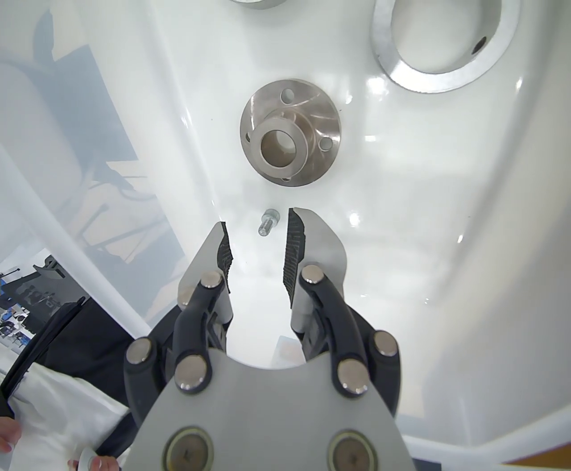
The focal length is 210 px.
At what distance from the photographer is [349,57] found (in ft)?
0.299

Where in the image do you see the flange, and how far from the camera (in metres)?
(288, 133), 0.097 metres

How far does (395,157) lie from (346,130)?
30 mm

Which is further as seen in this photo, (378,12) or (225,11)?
(225,11)

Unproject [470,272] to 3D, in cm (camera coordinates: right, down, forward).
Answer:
(13.4, 3.2, 13.7)

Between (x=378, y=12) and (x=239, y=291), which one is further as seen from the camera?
(x=239, y=291)

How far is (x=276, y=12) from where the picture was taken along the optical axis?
8.9cm

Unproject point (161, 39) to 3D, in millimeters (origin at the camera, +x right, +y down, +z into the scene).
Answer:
(-61, -100, 110)

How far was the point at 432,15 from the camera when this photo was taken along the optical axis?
2.84 inches

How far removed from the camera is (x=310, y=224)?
108 mm

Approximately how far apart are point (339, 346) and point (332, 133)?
93 mm

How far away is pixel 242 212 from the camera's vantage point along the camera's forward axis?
170mm

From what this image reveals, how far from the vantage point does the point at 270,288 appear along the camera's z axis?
0.222 meters

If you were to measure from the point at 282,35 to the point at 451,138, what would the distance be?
93mm

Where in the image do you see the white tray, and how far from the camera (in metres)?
(491, 232), 0.116 metres

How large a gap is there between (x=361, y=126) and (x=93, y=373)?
806 millimetres

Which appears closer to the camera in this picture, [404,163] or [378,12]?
[378,12]

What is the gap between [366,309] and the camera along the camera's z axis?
19.6cm

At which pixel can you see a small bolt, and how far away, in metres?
[267,222], 0.153 metres

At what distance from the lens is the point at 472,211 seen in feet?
0.370
